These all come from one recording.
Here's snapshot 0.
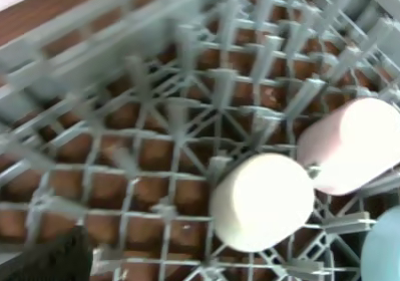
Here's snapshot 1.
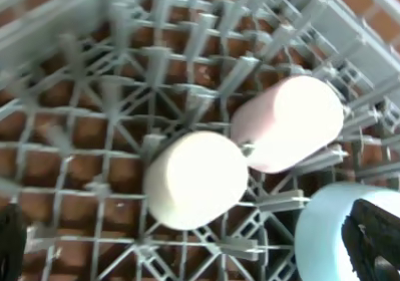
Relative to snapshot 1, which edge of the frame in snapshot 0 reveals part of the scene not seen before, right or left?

Left.

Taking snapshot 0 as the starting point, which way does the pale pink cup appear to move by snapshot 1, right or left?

Left.

